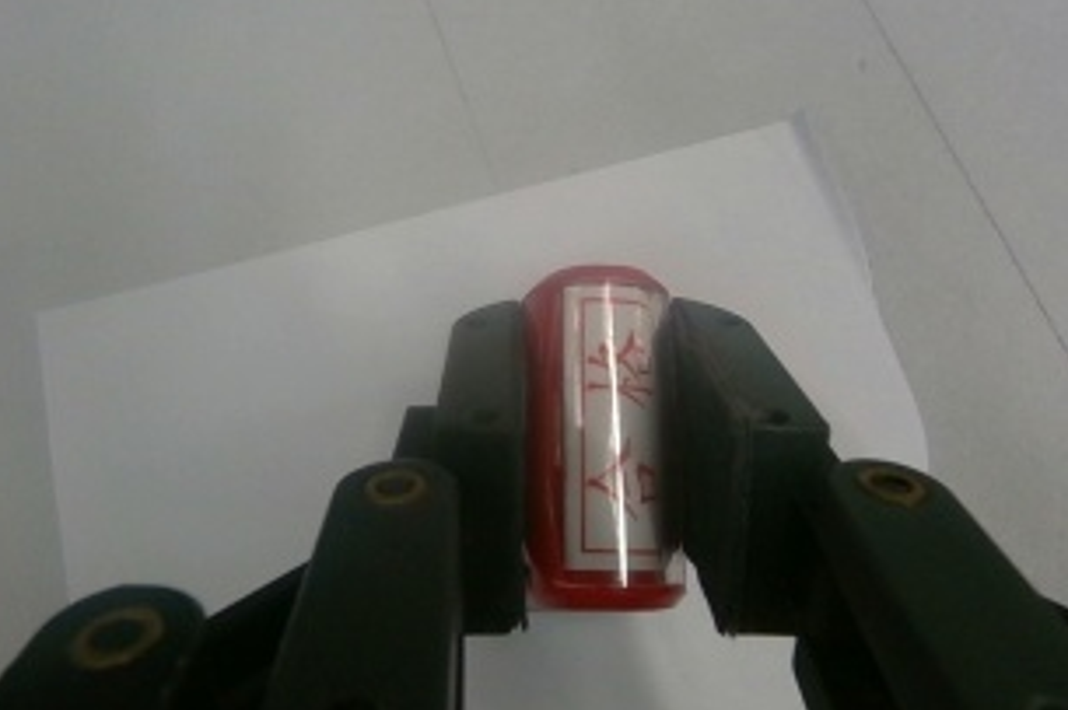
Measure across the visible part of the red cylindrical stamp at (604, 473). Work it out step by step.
True span ≈ 4.0 cm
Edges: (601, 267), (606, 606)
Span in the image = √((606 − 601)² + (606 − 267)²) = 339 px
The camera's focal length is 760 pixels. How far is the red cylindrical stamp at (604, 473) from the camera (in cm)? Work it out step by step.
Depth = focal length × true span ÷ span in the image = 760 × 4.0 ÷ 339 = 9.0 cm
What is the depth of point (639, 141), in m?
0.15
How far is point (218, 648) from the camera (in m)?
0.06
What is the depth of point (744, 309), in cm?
14.3
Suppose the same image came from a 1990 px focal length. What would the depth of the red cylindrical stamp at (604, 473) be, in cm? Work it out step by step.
Depth = focal length × true span ÷ span in the image = 1990 × 4.0 ÷ 339 = 23.5 cm
